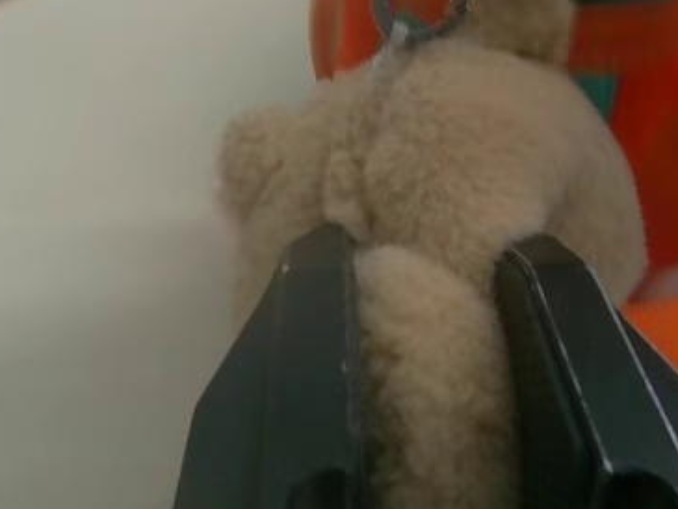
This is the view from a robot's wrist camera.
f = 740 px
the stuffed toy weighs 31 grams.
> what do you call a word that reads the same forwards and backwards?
a palindrome
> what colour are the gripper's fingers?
black or very dark grey
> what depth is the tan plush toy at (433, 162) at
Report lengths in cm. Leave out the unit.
9.1
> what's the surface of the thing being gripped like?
it's covered in soft, fuzzy fur with a slightly curly nap.
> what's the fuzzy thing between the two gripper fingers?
a plush toy
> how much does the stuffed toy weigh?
31 grams
